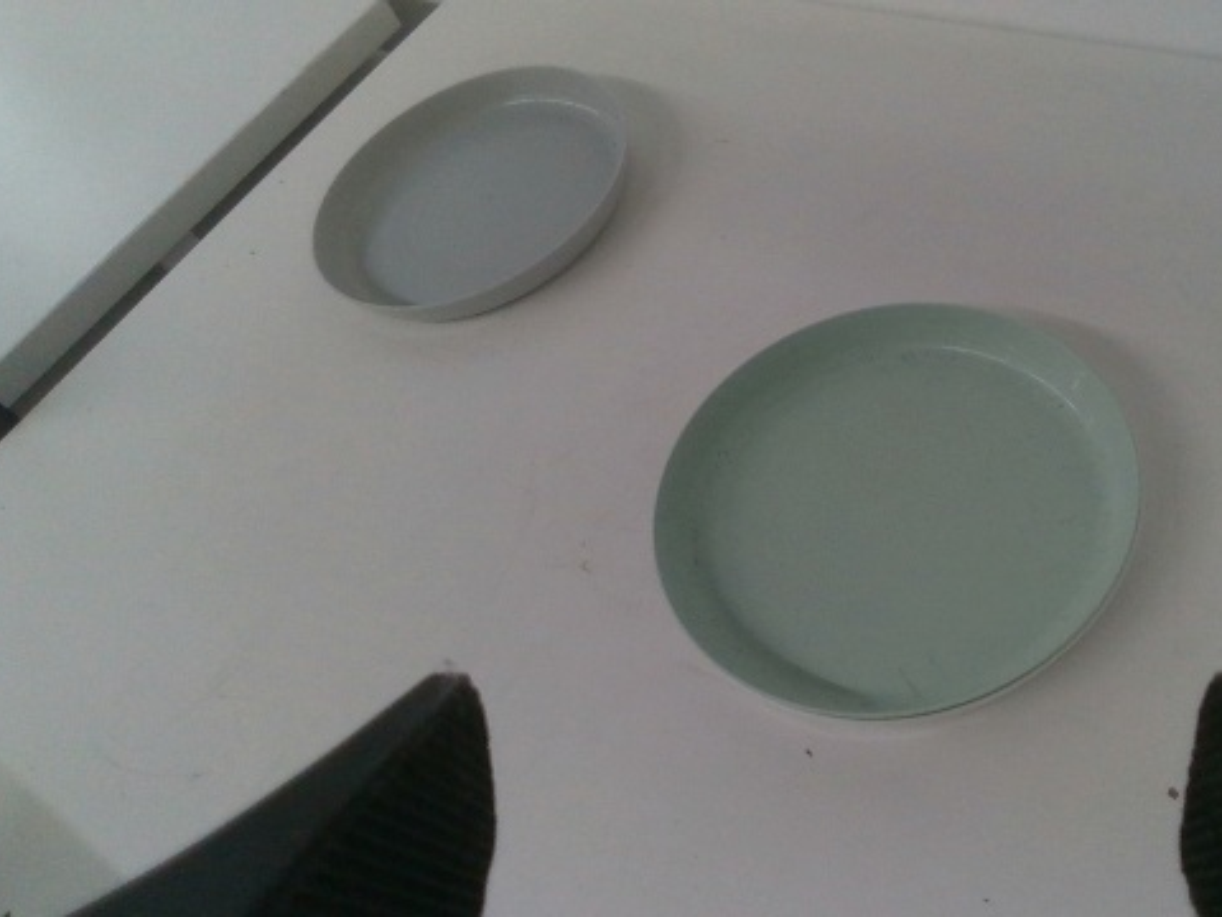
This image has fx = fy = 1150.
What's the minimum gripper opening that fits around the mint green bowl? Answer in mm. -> Approximately 182 mm.
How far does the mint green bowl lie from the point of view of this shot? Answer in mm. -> About 453 mm.
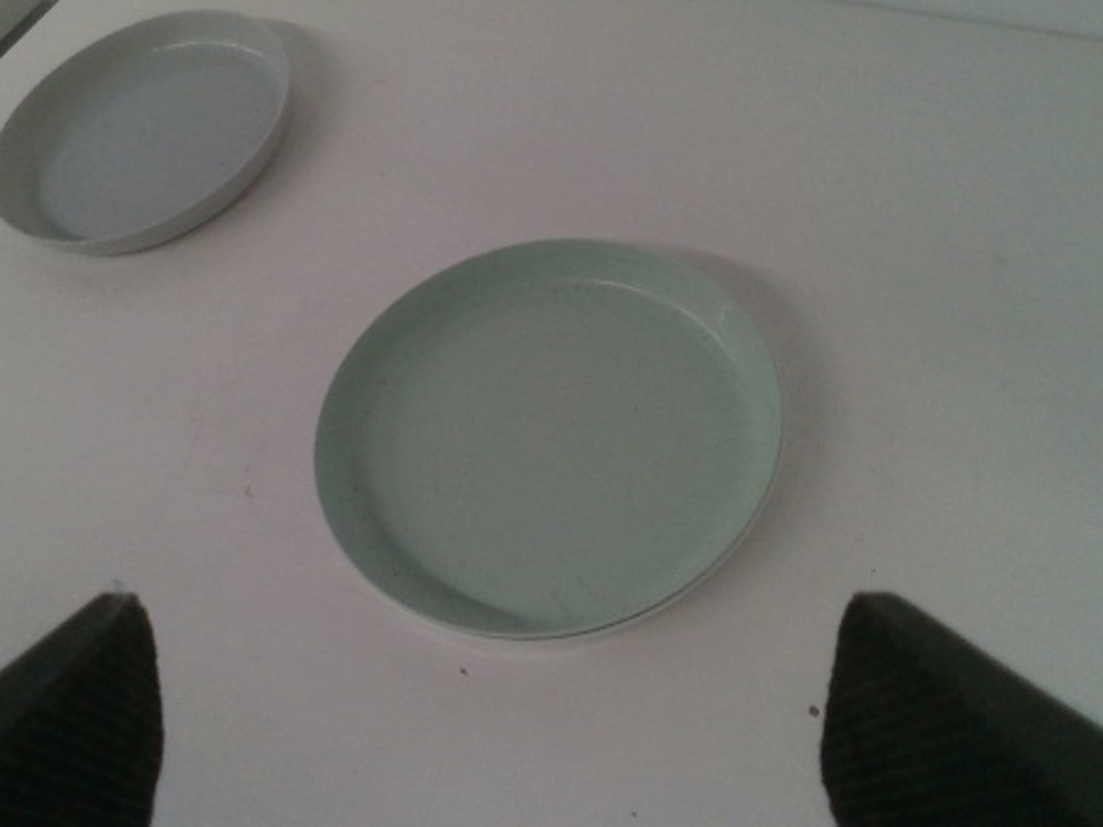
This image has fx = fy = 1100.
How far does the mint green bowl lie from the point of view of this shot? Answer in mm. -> About 454 mm.
